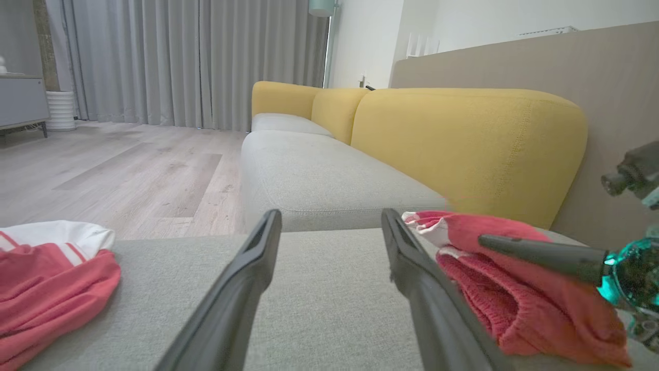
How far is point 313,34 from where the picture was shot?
3.27 metres

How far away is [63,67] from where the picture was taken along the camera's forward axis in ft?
8.38

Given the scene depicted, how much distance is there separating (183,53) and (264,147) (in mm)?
2841

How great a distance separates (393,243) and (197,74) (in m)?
3.74

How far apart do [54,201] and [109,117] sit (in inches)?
98.90

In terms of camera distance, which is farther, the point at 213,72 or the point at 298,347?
the point at 213,72

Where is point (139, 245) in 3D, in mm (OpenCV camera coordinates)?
(-250, 64, 324)

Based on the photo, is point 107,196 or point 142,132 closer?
point 107,196

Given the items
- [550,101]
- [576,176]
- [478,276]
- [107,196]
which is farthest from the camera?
[107,196]

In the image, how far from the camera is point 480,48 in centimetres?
109.7

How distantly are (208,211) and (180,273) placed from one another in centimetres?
103.5

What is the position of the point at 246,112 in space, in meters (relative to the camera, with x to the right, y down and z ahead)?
(-1.125, -1.137, 3.390)

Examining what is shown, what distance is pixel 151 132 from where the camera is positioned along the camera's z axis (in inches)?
104.17

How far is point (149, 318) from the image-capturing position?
0.702 feet

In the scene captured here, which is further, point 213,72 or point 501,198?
point 213,72

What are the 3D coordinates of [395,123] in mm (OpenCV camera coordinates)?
(306, -340, 1165)

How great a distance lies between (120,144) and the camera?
2116mm

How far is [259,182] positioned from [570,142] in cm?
87.7

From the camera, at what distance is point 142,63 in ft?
9.39

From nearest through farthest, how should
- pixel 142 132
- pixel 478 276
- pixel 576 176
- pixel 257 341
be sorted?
pixel 257 341 → pixel 478 276 → pixel 576 176 → pixel 142 132

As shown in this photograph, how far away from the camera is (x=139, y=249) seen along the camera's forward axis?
1.040 feet

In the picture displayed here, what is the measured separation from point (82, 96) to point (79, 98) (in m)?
0.04

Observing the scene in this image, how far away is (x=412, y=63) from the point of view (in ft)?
5.18
